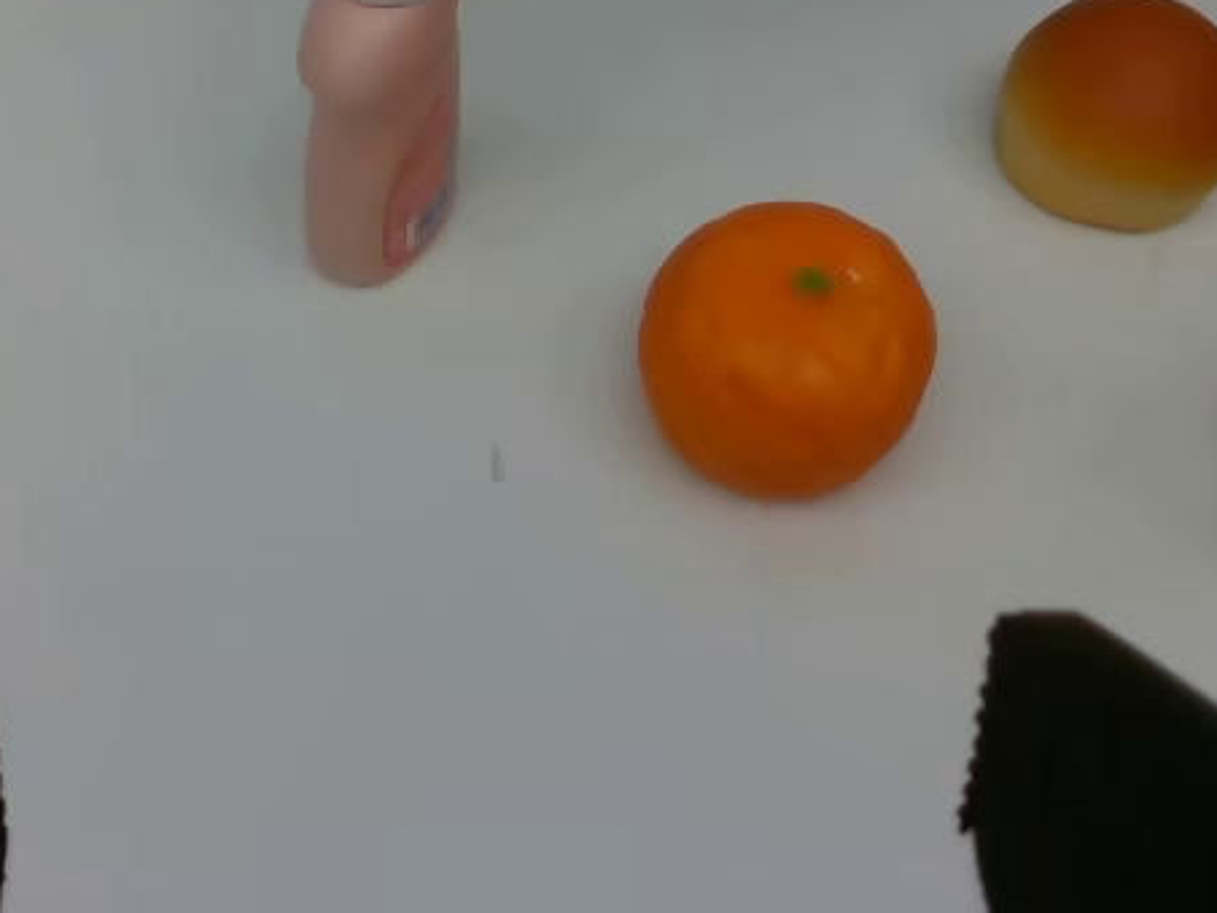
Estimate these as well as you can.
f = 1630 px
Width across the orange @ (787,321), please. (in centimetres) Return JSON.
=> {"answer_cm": 7.3}
